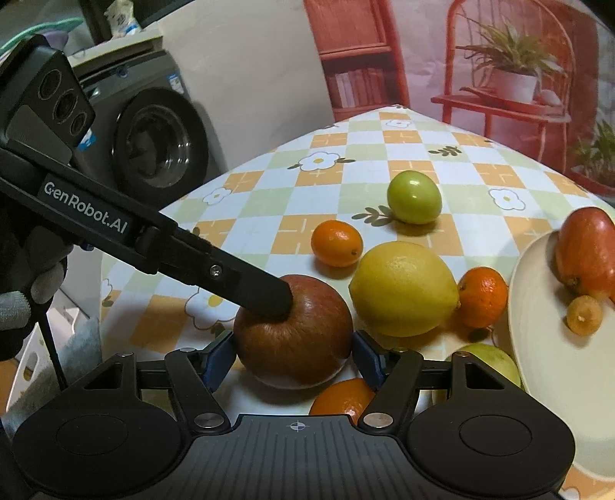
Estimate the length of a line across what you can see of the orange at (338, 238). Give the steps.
Physical size: about 3.4 cm
Opposite edges: (329, 265), (344, 222)
Size in pixels = sqrt((344 - 329)^2 + (265 - 222)^2) = 46 px
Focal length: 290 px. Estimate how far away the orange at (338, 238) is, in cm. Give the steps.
Distance = focal length * physical size / size in pixels = 290 * 3.4 / 46 = 21.4 cm
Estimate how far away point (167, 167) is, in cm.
105.1
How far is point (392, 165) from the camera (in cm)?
31.2
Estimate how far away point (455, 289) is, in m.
0.14
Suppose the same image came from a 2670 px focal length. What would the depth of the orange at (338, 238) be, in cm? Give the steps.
Distance = focal length * physical size / size in pixels = 2670 * 3.4 / 46 = 197.3 cm
